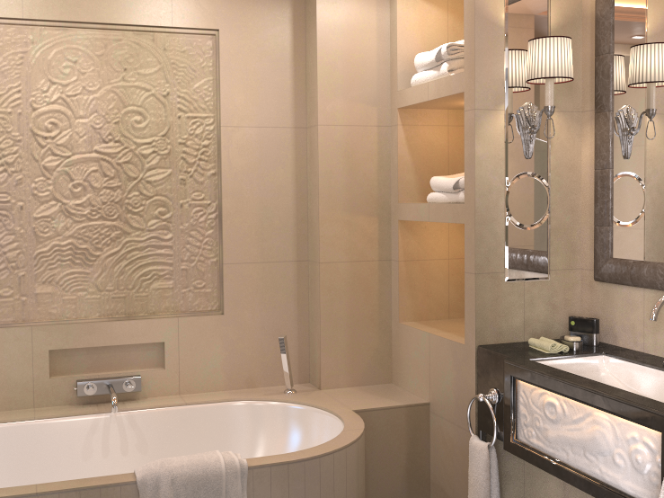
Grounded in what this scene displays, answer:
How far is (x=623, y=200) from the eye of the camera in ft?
10.0

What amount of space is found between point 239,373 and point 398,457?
0.84 m

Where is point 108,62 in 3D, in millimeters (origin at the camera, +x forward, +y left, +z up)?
(3494, 996, 830)

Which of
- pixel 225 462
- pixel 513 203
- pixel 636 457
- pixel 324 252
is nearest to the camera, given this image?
pixel 636 457

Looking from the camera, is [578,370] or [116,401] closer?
[578,370]

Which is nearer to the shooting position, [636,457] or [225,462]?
[636,457]

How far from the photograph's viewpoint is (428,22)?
3.77 m

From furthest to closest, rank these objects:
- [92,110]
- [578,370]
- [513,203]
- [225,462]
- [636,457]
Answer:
[92,110] > [513,203] > [578,370] > [225,462] > [636,457]

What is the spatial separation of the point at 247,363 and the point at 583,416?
5.64 ft

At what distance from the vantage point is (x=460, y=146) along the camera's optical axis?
12.7 feet

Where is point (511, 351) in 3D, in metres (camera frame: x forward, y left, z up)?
(3.05, -0.68, -0.38)

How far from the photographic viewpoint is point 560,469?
2.62 m

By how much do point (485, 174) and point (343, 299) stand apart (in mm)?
993

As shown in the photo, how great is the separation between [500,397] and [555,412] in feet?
1.20

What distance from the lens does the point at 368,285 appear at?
382 cm

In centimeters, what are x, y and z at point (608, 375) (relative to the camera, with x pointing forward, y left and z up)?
(297, -101, -46)

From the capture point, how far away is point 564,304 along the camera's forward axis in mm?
3308

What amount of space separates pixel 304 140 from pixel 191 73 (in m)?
0.62

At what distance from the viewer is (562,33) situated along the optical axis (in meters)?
3.23

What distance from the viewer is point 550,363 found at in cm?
294

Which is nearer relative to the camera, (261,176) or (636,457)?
(636,457)

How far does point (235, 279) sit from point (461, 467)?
4.30 ft

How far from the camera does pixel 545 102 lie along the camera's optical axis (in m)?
3.05
